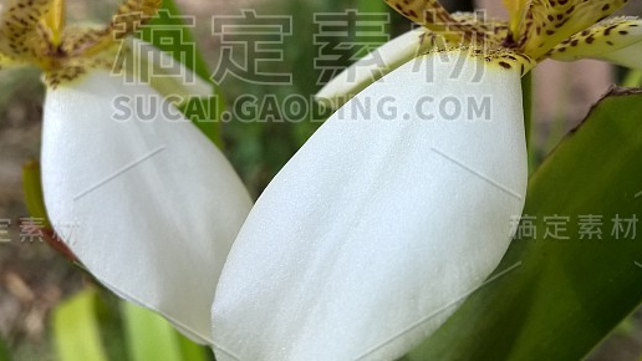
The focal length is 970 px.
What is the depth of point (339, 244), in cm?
11.6
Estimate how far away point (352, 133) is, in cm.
12.3
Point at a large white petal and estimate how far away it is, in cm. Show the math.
Location: (141, 196)
Edges: (74, 81), (208, 340)
Size in the image = √((208 − 74)² + (340 − 81)²) = 292 px
Real size ≈ 4.1 cm
Depth = focal length × real size ÷ size in the image = 970 × 4.1 ÷ 292 = 13.6 cm
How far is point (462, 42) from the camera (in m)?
0.135
